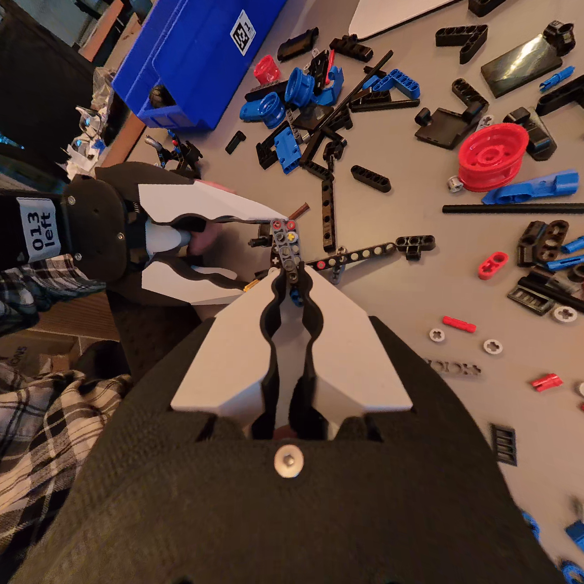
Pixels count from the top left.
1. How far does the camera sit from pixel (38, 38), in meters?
0.713 meters
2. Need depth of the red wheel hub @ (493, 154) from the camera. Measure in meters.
0.146 meters
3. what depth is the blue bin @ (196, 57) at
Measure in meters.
0.327 meters
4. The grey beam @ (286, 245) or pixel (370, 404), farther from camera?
the grey beam @ (286, 245)
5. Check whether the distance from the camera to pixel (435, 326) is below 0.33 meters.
yes
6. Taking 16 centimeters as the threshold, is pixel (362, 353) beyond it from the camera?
no
